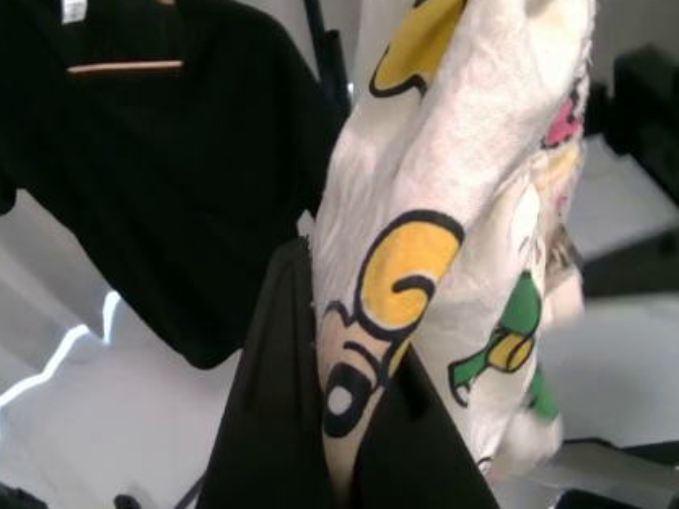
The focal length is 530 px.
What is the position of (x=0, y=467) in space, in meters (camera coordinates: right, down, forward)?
(-0.842, 0.533, 1.199)

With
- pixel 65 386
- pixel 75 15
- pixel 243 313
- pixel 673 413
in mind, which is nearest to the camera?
pixel 75 15

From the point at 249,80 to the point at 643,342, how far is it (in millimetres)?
1060

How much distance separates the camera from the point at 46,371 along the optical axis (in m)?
1.337

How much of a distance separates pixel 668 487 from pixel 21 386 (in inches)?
55.49

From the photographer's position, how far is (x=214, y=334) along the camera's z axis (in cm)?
83.9

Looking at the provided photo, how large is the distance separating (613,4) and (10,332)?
1751 millimetres

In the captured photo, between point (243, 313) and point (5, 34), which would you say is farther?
point (243, 313)

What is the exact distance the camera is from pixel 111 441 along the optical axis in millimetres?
1208

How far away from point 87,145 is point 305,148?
235 millimetres

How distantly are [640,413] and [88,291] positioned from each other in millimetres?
1300

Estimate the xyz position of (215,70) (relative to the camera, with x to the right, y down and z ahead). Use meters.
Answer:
(-0.111, -0.164, 0.466)

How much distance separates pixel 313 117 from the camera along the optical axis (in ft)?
1.585

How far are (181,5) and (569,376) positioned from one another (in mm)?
1046

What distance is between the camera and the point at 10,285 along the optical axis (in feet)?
3.864

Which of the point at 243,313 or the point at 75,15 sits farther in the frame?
the point at 243,313

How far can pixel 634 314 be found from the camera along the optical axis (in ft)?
3.991

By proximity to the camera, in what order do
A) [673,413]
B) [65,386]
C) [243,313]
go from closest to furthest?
[243,313] → [673,413] → [65,386]

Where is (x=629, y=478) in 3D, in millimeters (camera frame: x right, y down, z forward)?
(413, 325, 810)

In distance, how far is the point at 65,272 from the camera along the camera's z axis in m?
1.273

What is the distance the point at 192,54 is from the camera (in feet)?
1.501

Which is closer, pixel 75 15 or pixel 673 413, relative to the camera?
pixel 75 15

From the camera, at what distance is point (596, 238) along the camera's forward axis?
1357mm
